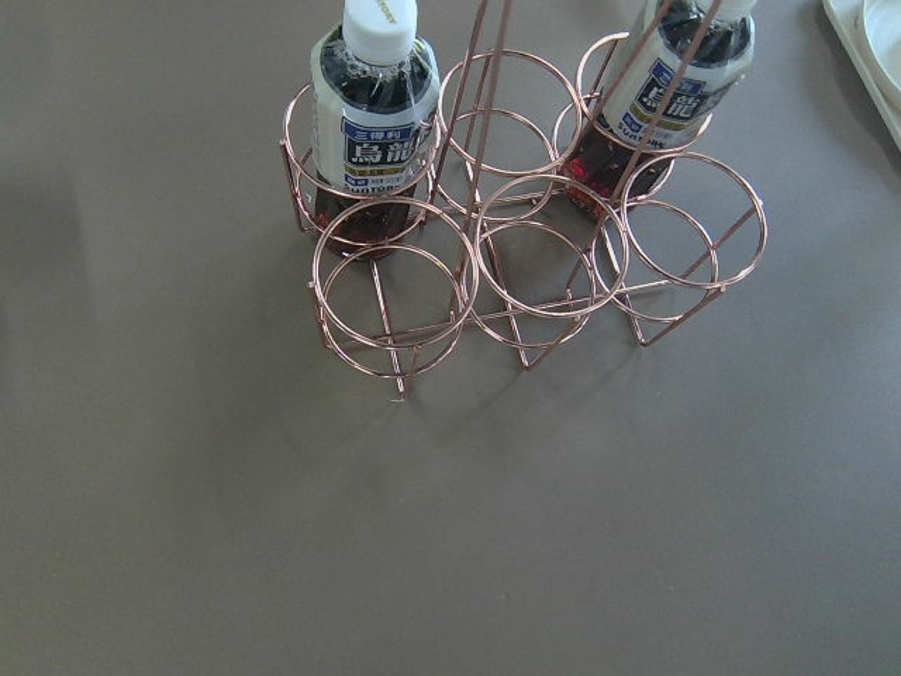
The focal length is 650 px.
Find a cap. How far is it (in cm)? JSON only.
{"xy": [380, 27], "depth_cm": 26.3}
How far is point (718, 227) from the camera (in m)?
0.51
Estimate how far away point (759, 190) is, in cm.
52.5
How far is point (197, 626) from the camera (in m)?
0.38
